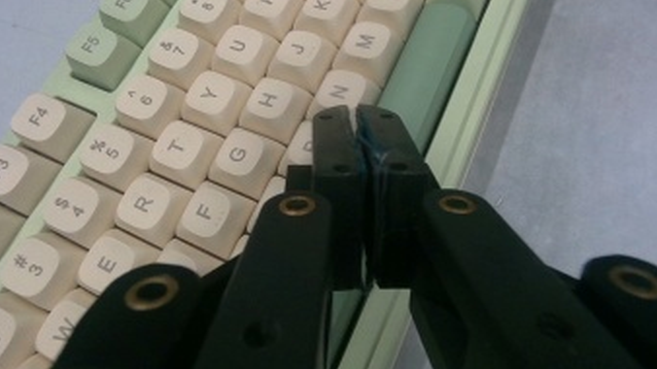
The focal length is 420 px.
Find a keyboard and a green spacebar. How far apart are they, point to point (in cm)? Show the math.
Keyboard: at (249, 32), depth ≈ 13.6 cm
Green spacebar: at (428, 65), depth ≈ 12.3 cm
Offset in the image plane ≈ 5.6 cm
Depth offset = 13.6 - 12.3 = 1.3 cm
Distance = √(offset in the image plane² + depth offset²) = √(5.6² + 1.3²) = 5.7 cm
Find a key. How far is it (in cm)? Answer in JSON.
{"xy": [10, 173], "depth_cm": 12.4}
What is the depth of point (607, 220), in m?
0.12
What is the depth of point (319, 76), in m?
0.13
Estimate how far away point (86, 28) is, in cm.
14.0
